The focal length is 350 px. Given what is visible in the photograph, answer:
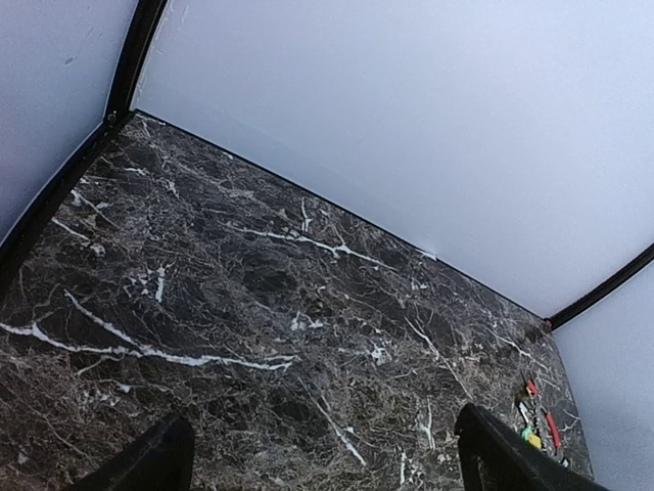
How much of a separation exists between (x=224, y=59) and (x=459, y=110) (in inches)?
13.55

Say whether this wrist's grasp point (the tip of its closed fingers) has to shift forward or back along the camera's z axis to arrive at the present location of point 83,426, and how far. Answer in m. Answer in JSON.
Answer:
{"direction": "forward", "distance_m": 0.104}

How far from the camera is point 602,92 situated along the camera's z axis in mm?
412

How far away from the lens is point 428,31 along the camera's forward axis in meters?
0.385

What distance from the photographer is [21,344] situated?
0.199m

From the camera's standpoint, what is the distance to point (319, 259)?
461 mm

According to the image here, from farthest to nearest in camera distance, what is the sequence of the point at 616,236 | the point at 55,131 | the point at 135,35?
1. the point at 616,236
2. the point at 135,35
3. the point at 55,131

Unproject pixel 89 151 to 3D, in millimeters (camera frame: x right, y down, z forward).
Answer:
(-282, -117, 358)

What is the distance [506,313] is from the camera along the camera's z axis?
70.4cm

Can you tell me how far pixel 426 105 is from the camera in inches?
18.30

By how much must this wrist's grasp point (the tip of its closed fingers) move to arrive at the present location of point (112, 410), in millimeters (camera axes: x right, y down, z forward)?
(-161, 71, 125)

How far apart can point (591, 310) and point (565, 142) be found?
0.613 metres

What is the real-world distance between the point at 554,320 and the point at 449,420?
2.380 feet

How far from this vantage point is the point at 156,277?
1.024ft

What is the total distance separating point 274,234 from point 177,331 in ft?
0.624

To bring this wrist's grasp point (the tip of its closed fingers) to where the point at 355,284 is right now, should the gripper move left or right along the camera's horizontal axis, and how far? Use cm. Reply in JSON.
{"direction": "right", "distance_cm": 4.7}

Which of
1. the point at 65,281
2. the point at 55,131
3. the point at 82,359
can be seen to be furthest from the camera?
the point at 55,131

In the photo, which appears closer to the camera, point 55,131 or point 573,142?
point 55,131

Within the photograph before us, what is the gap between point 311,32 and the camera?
0.393 meters

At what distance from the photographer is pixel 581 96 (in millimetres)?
424

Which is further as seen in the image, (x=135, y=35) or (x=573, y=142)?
(x=573, y=142)

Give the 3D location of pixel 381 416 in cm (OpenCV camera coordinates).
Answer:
(7.0, 18.9, 35.8)

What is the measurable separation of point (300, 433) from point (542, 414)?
553 mm

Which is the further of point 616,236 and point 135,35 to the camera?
point 616,236

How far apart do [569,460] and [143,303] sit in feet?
2.720

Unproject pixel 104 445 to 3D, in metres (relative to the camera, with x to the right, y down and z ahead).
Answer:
(-0.158, 0.146, 0.197)

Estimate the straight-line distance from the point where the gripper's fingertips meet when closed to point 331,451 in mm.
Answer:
251
